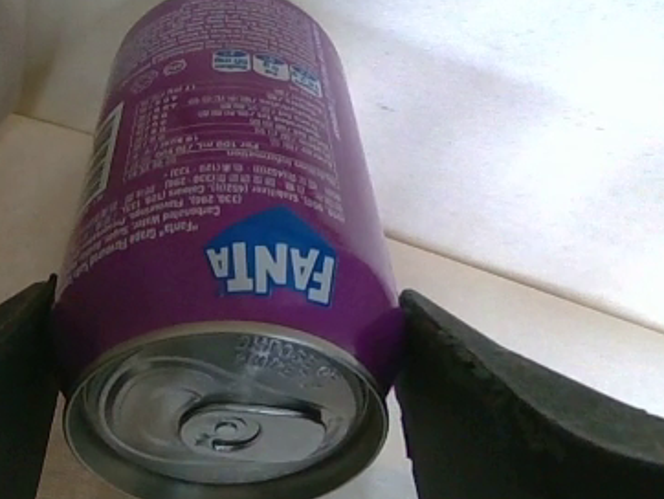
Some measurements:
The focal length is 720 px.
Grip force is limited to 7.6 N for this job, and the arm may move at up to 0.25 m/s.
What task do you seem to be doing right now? Grasping a drink can
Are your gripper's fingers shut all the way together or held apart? Held apart, around an object
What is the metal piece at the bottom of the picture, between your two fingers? It is the silver lid of a drink can, with its pull tab.
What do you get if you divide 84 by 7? Dividing 84 by 7 gives 12.
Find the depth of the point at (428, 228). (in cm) 22.9 centimetres
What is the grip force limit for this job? 7.6 N
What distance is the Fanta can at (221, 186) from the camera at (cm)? 11.8 centimetres
